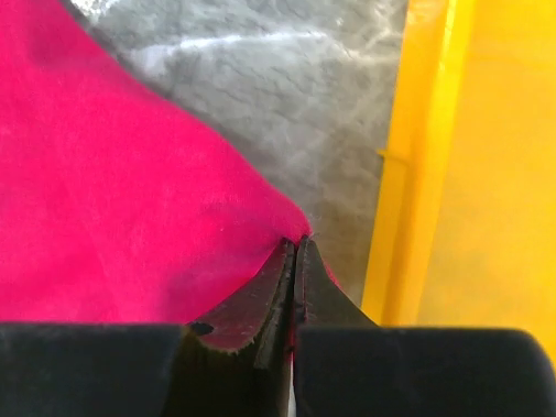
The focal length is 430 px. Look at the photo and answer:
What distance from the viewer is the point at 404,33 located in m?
0.210

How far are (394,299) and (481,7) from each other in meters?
0.156

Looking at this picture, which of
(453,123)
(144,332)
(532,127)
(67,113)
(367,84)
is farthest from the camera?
(532,127)

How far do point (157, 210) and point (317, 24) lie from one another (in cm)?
11.4

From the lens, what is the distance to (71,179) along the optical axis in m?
0.196

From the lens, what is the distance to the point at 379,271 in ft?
0.710

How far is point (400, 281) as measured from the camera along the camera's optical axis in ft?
0.593

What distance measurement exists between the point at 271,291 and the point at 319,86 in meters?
0.139

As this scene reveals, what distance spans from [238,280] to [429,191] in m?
0.097

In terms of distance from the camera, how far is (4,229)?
0.200 meters

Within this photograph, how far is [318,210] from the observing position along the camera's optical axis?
0.754 ft

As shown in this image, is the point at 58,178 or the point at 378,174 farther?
the point at 378,174

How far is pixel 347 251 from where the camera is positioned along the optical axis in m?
0.240

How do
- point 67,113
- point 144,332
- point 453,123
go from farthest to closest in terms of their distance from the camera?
point 67,113 → point 453,123 → point 144,332

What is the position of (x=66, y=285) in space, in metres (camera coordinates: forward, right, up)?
(0.210, -0.098, -0.036)

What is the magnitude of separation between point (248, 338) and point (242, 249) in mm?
135

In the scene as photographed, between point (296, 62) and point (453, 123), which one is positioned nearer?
point (453, 123)

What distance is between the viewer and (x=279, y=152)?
21.6cm

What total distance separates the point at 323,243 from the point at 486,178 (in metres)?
0.104

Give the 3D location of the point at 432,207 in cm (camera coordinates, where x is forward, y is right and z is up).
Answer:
(16.9, 6.2, 0.0)

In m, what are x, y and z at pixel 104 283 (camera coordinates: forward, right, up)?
(0.212, -0.082, -0.035)

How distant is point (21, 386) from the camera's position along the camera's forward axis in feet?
0.109
